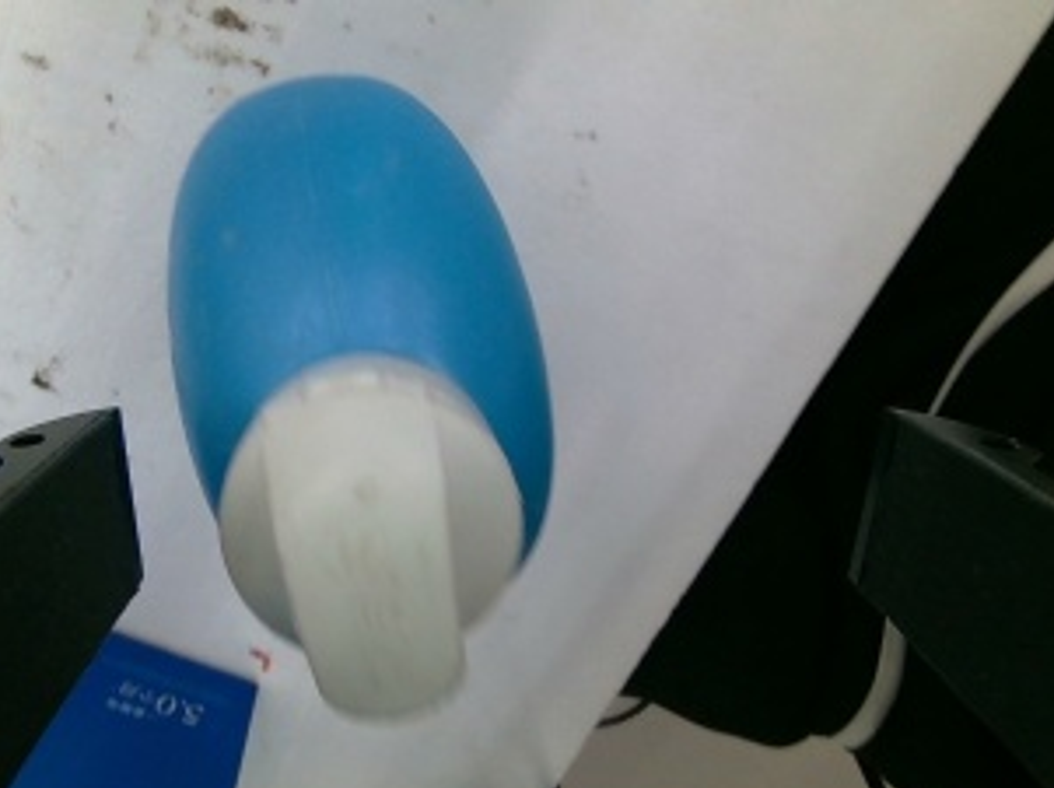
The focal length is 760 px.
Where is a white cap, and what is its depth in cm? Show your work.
Pixel: (369, 527)
Edge pixels: (271, 400), (465, 631)
Span in the image = sqrt((465 - 271)**2 + (631 - 400)**2) = 302 px
True span ~ 3.1 cm
Depth = focal length * true span / span in the image = 760 * 3.1 / 302 = 7.8 cm
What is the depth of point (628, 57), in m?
0.245
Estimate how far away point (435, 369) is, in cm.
9.1
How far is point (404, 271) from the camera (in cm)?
9.3
